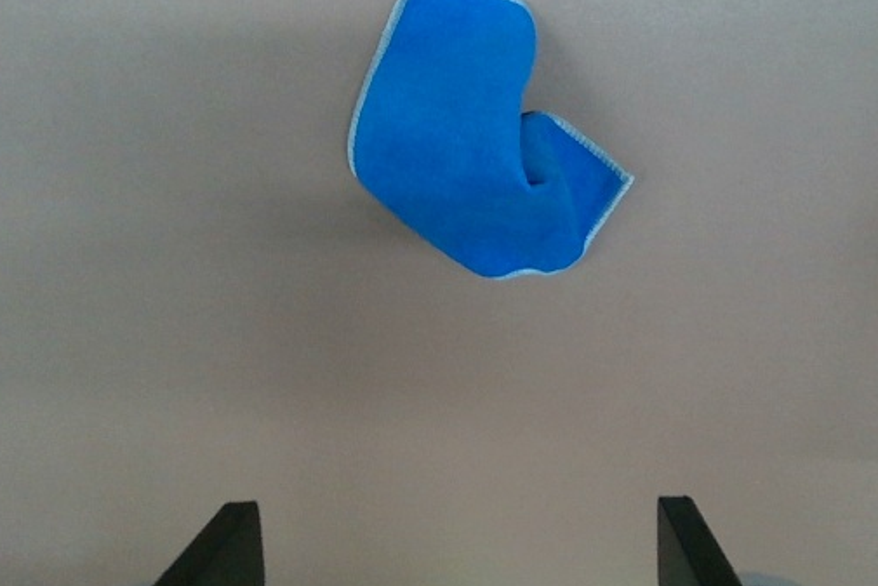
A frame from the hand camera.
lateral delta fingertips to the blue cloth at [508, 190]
Probably 0.6in right.
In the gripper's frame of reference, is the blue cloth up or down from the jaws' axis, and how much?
Offset is 3.0in up.
